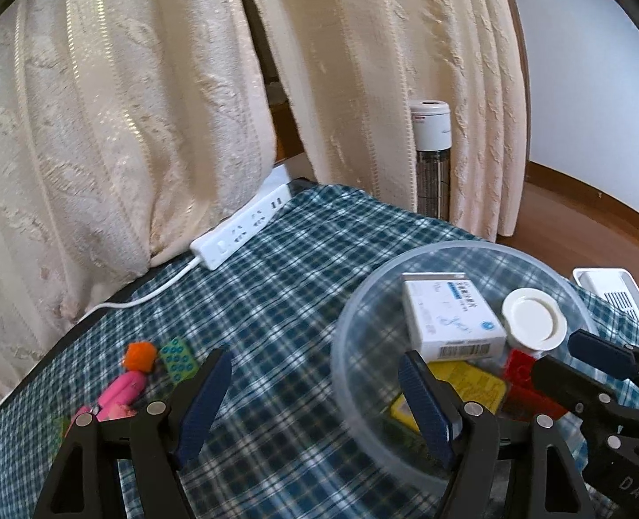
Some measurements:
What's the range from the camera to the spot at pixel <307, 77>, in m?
Maybe 0.434 metres.

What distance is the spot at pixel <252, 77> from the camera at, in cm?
About 31.3 centimetres from the camera.

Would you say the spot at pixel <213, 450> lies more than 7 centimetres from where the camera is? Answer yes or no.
Yes.

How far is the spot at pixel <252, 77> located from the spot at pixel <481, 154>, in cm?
About 92.4 centimetres, straight-line.

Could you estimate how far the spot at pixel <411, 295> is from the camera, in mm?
Looks like 204 millimetres.

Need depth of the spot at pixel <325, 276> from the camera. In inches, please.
Looks like 11.9 inches.

